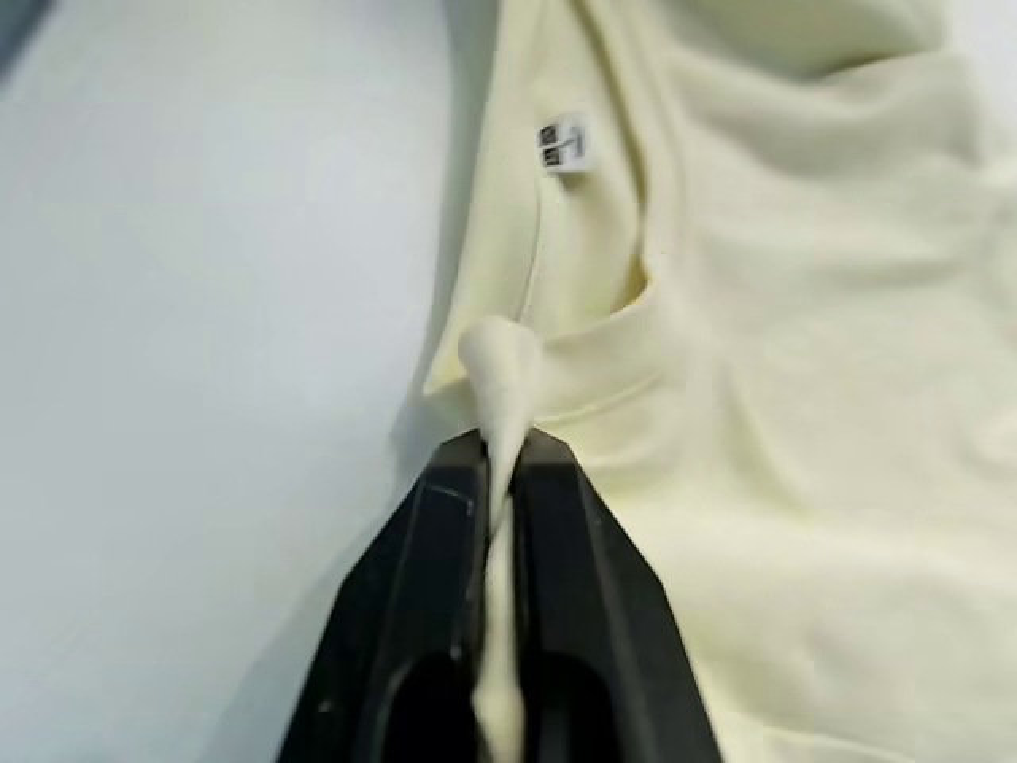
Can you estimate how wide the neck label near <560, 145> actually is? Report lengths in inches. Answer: My estimate is 0.5 in.
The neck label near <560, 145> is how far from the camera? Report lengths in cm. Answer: Looks like 11.7 cm.
